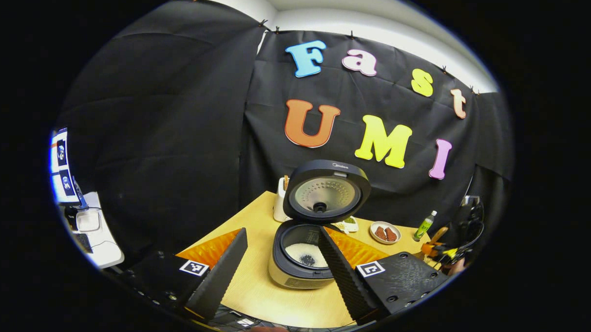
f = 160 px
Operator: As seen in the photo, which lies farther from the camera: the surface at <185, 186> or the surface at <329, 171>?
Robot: surface at <185, 186>
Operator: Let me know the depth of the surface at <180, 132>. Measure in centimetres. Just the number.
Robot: 57.7
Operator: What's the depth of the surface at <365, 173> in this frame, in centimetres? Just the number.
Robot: 85.8
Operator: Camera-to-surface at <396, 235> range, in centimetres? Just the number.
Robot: 58.0
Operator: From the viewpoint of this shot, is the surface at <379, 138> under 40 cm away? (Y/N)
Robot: N
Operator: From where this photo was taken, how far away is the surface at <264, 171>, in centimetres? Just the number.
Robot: 101.5
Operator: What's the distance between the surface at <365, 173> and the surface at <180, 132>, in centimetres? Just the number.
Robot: 103.2
